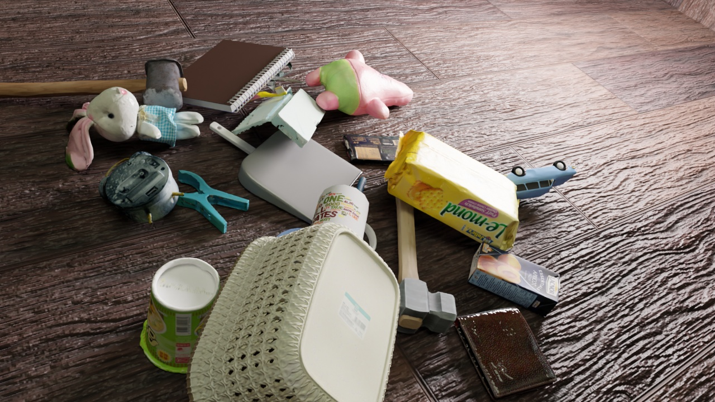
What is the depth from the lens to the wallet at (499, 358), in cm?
69.3
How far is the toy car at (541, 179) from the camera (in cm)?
94.7
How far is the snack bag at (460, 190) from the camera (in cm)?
85.0
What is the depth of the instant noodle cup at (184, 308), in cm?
58.0
